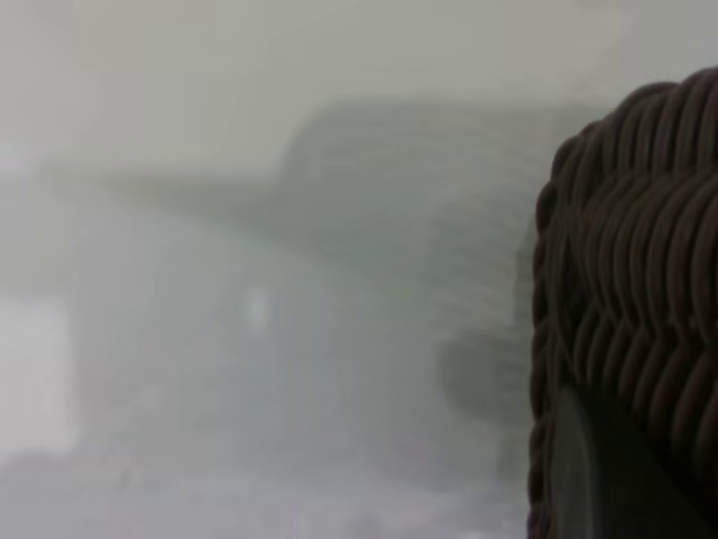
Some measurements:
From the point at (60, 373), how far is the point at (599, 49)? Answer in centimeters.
roughly 19.6 centimeters
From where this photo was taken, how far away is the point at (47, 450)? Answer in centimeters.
17.6 centimeters.
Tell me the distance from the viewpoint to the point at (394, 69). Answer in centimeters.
20.9 centimeters.
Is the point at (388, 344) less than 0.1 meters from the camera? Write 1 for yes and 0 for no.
0
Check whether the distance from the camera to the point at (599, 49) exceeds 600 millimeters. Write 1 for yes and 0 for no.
0
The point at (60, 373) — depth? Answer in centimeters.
Somewhere near 17.7 centimeters.
